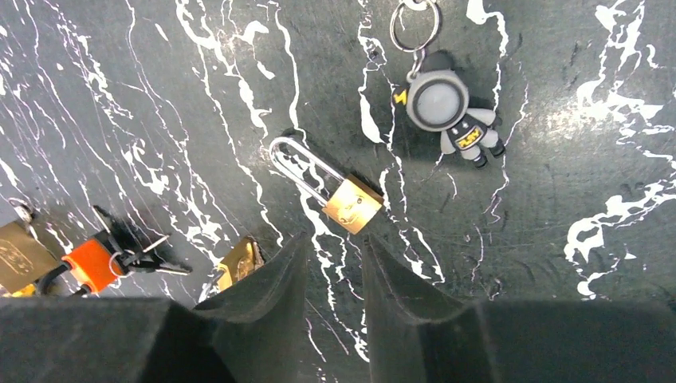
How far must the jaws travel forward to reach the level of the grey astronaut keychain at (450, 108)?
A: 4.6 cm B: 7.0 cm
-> A
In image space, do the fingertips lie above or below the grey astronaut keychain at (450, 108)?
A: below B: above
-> A
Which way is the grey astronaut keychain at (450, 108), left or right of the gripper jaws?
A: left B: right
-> B
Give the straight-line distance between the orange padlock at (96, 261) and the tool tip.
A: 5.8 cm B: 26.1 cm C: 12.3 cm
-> B
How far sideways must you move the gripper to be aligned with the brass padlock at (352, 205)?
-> 1.7 cm right
